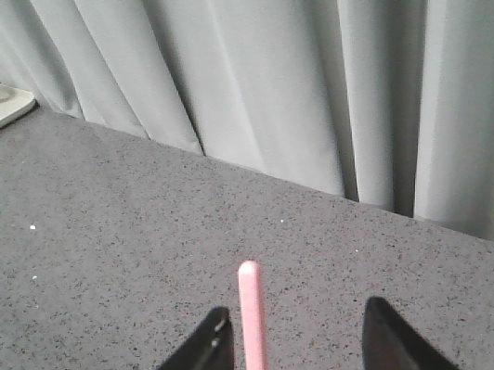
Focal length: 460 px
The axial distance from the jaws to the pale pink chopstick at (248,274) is 0.045 m.
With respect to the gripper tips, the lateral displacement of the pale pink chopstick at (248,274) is 0.020 m to the left.
